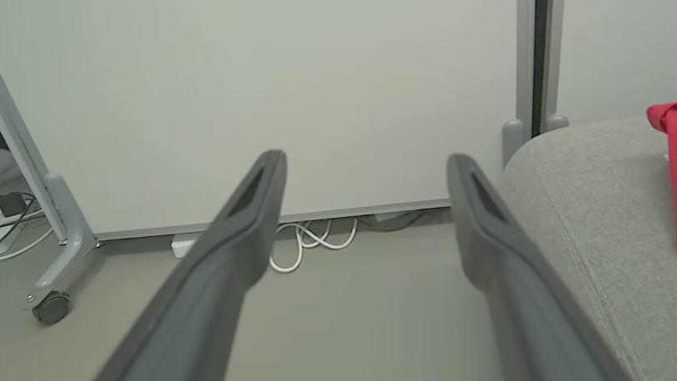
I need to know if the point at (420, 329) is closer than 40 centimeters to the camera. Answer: no
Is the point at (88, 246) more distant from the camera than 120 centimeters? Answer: no
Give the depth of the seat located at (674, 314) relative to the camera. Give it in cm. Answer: It's about 24.1 centimeters away.
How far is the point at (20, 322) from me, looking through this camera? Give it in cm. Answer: The depth is 90.3 centimeters.
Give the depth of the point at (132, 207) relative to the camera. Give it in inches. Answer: The point at (132, 207) sits about 36.9 inches away.
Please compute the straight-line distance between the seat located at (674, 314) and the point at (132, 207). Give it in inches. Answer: I'd say 37.8 inches.
